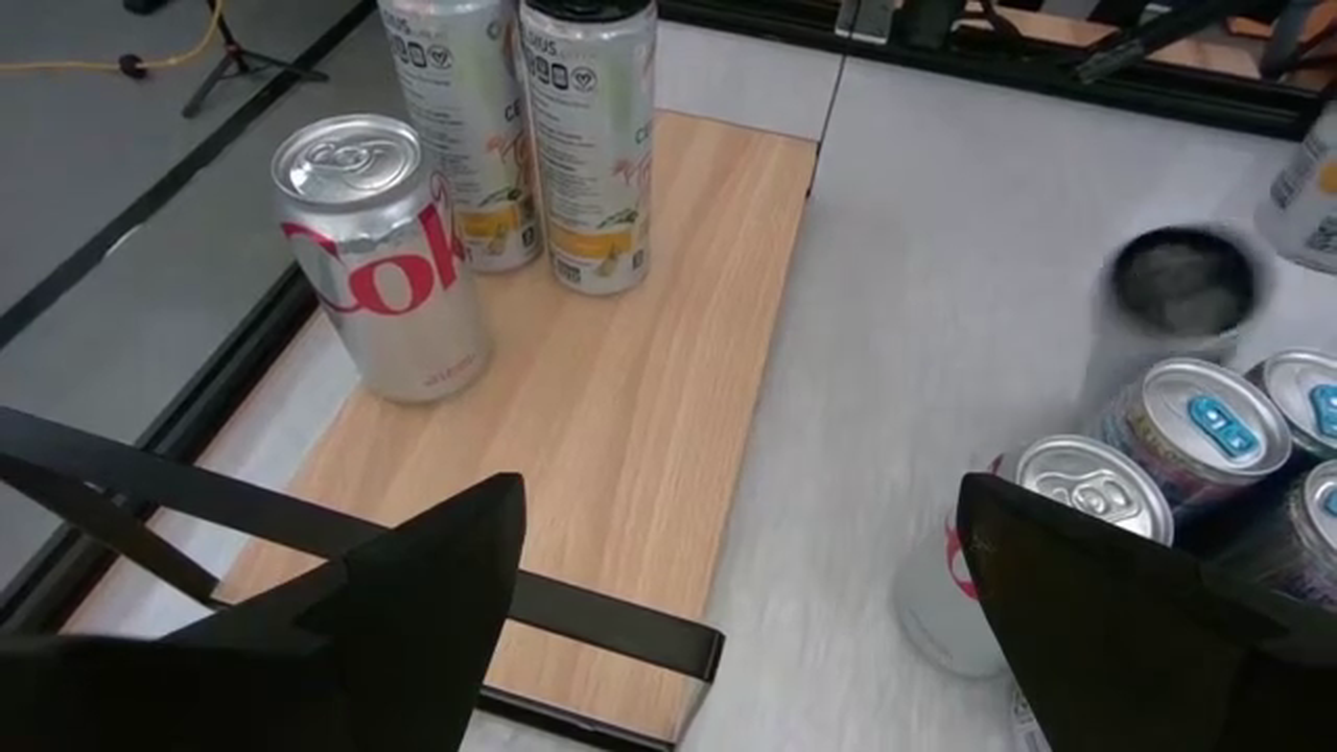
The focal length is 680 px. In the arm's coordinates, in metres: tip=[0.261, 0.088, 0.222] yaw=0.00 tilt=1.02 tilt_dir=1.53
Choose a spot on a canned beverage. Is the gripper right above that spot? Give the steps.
Canned beverage: at (364, 201)
Going straight down, the gripper lands at: (674, 731)
Gap right in the image: about -0.119 m
Gap up in the image: about 0.151 m
Image right, in the arm's axes = (cos(yaw), sin(yaw)) = (cos(0.00), sin(0.00)) = (1.000, 0.000)
Image up, in the arm's axes = (-sin(yaw), cos(yaw)) = (0.000, 1.000)
Move = gap right * image right + gap up * image up = -0.119 * (1.000, 0.000) + 0.151 * (0.000, 1.000) = (-0.119, 0.151) m
Goal = tip + move = (0.261, 0.088) + (-0.119, 0.151) = (0.142, 0.239) m
Length of the move = sqrt((-0.119)^2 + 0.151^2) = 0.192 m
Lined up (within 0.02 m)? 0.192 >= 0.02, so no
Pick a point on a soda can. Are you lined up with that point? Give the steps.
Soda can: at (1070, 468)
Going straight down, the gripper lands at: (674, 731)
Gap right in the image: about 0.142 m
Gap up in the image: about 0.076 m
Image right, in the arm's axes = (cos(yaw), sin(yaw)) = (cos(0.00), sin(0.00)) = (1.000, 0.000)
Image up, in the arm's axes = (-sin(yaw), cos(yaw)) = (0.000, 1.000)
Move = gap right * image right + gap up * image up = 0.142 * (1.000, 0.000) + 0.076 * (0.000, 1.000) = (0.142, 0.076) m
Goal = tip + move = (0.261, 0.088) + (0.142, 0.076) = (0.403, 0.164) m
Length of the move = sqrt(0.142^2 + 0.076^2) = 0.161 m
Lined up (within 0.02 m)? 0.161 >= 0.02, so no
